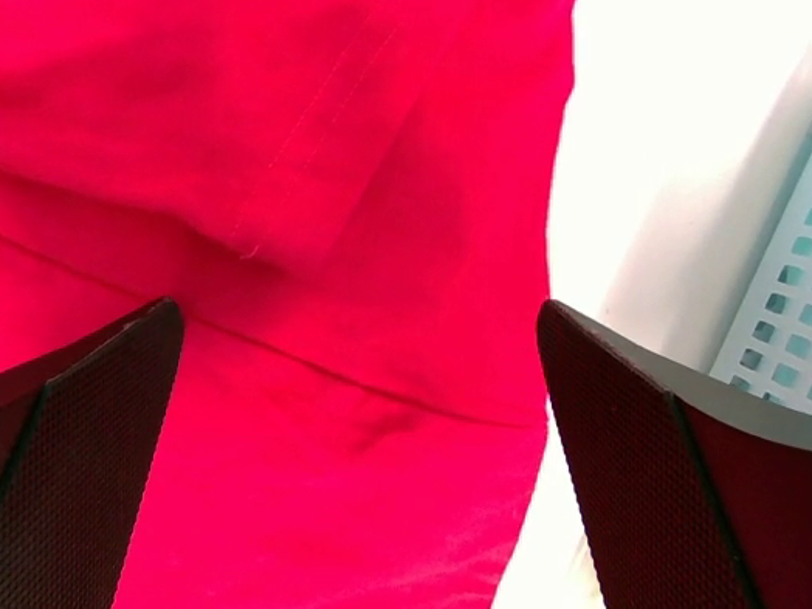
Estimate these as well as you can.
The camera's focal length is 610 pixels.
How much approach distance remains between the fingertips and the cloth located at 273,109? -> 1.5 inches
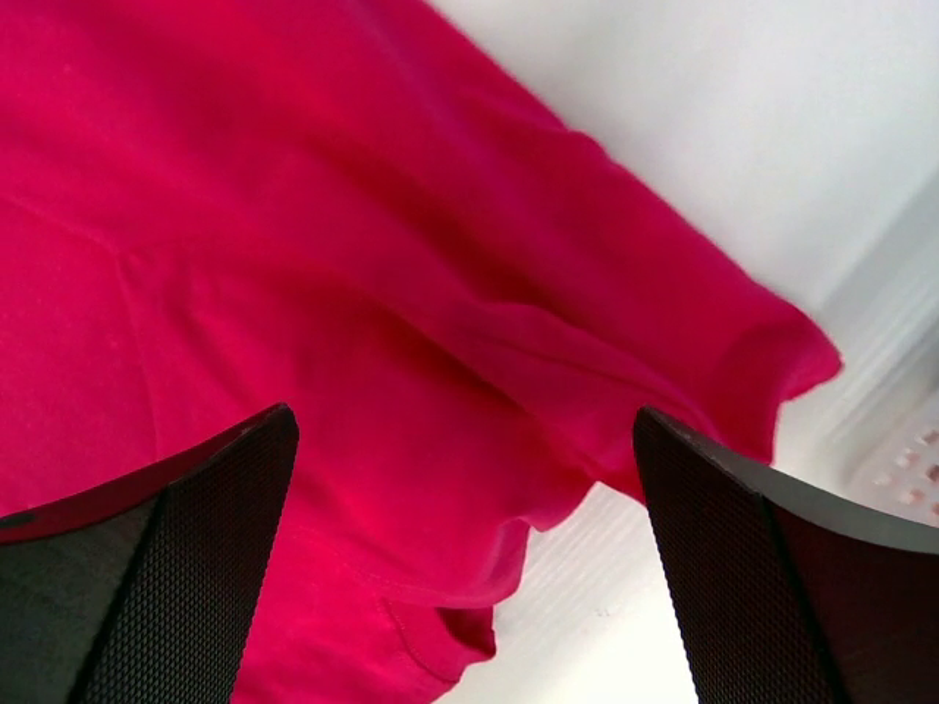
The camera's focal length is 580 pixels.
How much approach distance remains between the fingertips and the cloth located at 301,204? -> 2.7 inches
